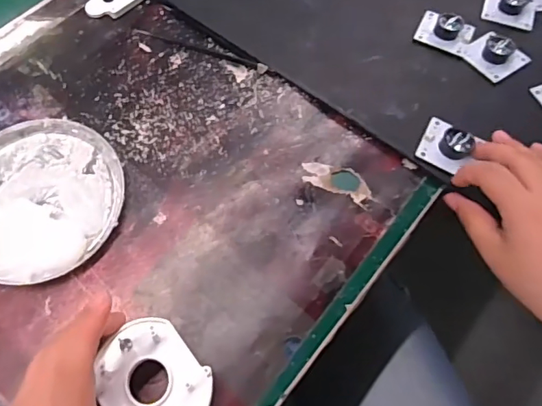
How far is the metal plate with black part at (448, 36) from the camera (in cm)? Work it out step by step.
Edge pixels: (420, 22), (471, 41)
True size ≈ 4.8 cm
Apparent size = √((471 - 420)² + (41 - 22)²) = 54 px
Focal length ≈ 490 px
Distance = focal length × true size / apparent size = 490 × 4.8 / 54 = 43.6 cm
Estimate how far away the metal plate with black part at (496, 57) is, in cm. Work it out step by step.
Edge pixels: (476, 39), (512, 75)
True size ≈ 4.3 cm
Apparent size = √((512 - 476)² + (75 - 39)²) = 51 px
Distance = focal length × true size / apparent size = 490 × 4.3 / 51 = 41.3 cm
